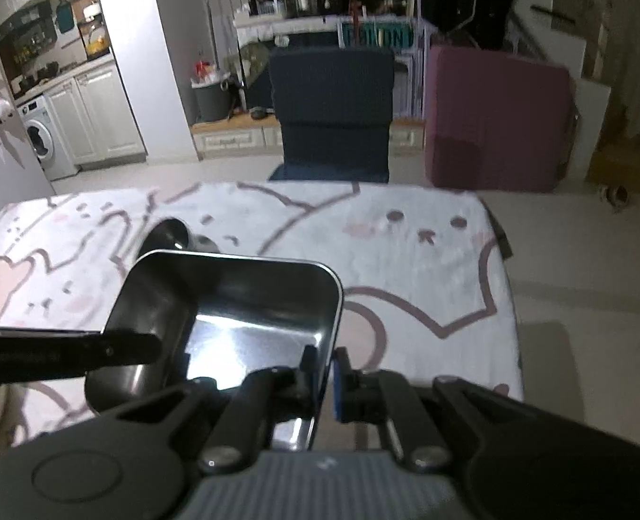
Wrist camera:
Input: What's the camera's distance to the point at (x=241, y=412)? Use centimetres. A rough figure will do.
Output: 7 centimetres or so.
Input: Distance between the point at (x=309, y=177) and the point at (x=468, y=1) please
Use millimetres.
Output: That's roughly 1220 millimetres.
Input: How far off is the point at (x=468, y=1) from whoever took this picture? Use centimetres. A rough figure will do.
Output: The camera is 124 centimetres from the point at (x=468, y=1).
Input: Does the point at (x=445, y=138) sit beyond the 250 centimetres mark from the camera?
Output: no
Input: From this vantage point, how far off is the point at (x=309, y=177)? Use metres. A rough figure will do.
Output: Maybe 1.18 metres.
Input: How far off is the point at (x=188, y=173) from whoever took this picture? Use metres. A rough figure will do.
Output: Roughly 2.19 metres.
